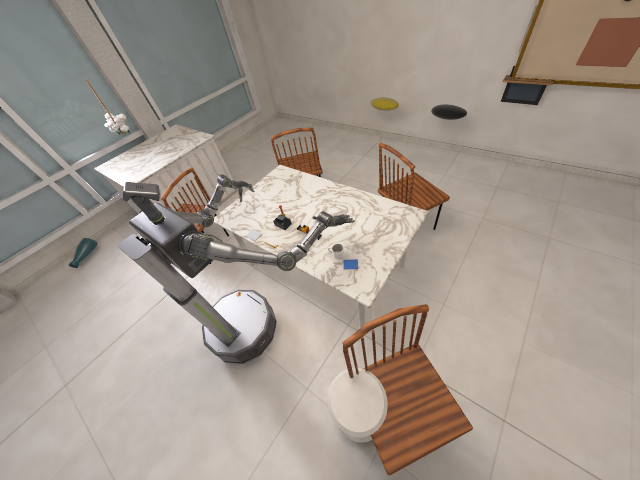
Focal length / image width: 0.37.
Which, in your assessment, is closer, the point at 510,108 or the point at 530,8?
the point at 530,8

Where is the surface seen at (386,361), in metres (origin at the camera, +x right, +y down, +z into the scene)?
(0.408, 0.746, 1.573)

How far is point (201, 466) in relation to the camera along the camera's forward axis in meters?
1.75

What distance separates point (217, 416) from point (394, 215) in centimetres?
204.1

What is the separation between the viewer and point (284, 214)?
205.8 centimetres

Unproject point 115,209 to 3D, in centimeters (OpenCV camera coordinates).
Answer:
(-287.8, -42.9, 360.7)

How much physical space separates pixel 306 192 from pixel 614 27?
2.95 meters

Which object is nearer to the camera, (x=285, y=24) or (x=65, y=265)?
(x=65, y=265)

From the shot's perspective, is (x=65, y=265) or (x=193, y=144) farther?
(x=65, y=265)

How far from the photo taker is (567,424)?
1.62 meters

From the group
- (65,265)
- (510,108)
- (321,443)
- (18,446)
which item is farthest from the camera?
(65,265)

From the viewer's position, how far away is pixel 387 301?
7.667ft

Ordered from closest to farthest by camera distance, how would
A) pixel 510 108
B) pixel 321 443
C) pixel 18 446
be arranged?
pixel 321 443 < pixel 18 446 < pixel 510 108

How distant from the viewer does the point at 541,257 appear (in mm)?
2400

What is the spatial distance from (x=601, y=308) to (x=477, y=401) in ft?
4.31

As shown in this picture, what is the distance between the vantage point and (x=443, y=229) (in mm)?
2783

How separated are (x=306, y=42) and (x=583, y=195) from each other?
415.2 cm

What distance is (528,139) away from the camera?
310.4cm

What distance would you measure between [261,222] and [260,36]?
395.9 cm

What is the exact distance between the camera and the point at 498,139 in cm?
329.1

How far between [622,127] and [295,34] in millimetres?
4202

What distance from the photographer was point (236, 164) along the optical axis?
431.8cm

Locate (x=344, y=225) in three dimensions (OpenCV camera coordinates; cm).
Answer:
(19.2, -11.4, 201.4)
